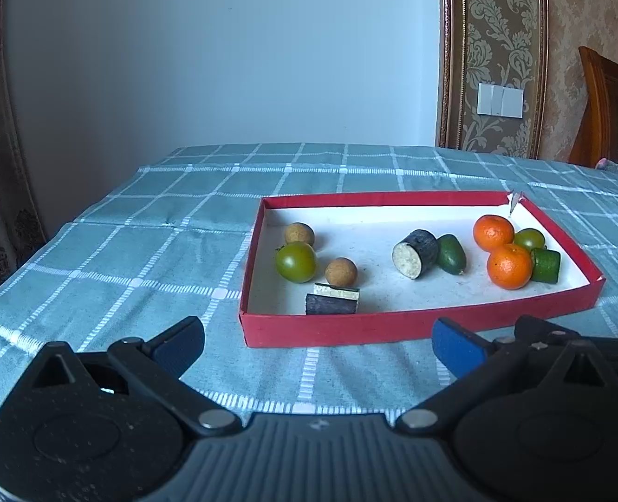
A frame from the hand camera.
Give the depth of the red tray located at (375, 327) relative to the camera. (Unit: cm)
Close to 21.8 cm.
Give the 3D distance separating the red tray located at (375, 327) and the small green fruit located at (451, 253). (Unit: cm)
roughly 11.4 cm
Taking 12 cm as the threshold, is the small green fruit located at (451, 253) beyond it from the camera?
yes
